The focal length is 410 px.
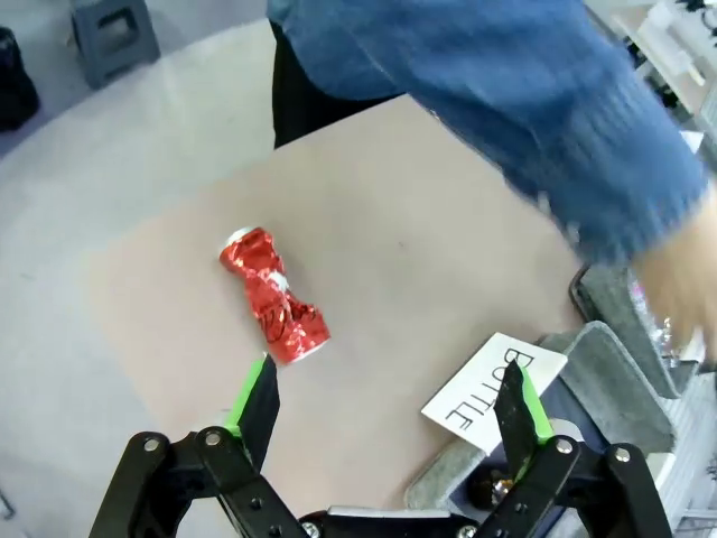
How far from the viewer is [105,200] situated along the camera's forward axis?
1.235 m

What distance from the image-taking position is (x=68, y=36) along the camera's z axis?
51.38 inches

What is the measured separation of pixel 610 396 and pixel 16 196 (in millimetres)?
1834

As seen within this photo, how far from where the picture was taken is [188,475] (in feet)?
0.298

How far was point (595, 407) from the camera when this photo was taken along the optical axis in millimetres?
446

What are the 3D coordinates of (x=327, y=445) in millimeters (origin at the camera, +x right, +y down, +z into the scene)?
(-31, 167, 375)

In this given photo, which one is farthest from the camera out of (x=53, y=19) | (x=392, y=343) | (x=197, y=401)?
(x=53, y=19)

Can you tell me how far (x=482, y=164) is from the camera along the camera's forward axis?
1.712 ft

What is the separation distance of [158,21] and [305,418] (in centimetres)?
191.9

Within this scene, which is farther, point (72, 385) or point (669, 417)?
point (72, 385)

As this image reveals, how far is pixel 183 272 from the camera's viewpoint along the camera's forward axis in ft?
1.266

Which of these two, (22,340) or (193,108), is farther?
(193,108)

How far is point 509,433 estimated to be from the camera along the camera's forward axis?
11.9 centimetres

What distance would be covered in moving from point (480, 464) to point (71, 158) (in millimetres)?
1632

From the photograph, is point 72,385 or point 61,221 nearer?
point 72,385

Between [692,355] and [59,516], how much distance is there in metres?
1.663

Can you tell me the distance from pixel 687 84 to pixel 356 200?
188.0 centimetres

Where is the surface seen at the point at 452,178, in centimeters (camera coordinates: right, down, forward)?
(11.9, -12.3, 50.0)

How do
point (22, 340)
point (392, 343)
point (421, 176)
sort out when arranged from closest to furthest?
point (392, 343) → point (421, 176) → point (22, 340)

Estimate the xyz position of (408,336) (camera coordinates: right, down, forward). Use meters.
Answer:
(0.053, 0.066, 0.428)

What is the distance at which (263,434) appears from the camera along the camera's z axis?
119 millimetres

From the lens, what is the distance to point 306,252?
1.393 feet

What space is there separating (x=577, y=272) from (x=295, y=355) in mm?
407
